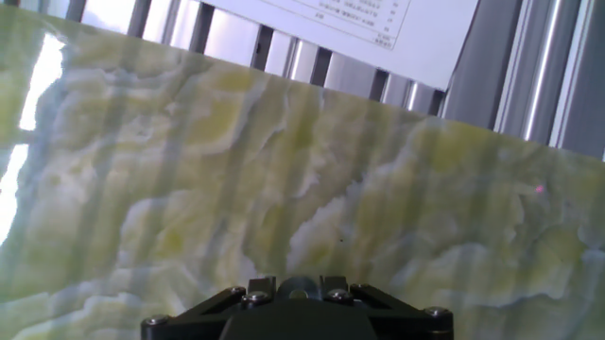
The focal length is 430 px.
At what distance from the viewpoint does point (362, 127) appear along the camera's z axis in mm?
275

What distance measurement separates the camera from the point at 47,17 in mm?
265

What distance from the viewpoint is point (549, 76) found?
0.283 metres

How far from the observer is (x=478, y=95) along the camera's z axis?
0.280 m

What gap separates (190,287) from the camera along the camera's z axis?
0.268 m

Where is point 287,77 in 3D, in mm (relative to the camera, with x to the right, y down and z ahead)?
(-11, -57, 274)

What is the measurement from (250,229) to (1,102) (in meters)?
0.172

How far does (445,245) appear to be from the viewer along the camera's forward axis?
27.6 cm

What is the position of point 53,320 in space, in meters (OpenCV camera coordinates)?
(-0.155, 0.095, 0.264)

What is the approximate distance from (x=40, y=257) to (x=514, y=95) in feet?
1.043

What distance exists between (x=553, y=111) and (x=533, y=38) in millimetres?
50

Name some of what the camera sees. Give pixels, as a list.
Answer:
- small dark grey round coin (300, 284)

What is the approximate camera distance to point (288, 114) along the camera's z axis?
27.3cm

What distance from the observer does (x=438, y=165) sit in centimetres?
27.7

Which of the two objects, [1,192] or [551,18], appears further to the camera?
[551,18]

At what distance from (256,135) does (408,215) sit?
0.363 feet
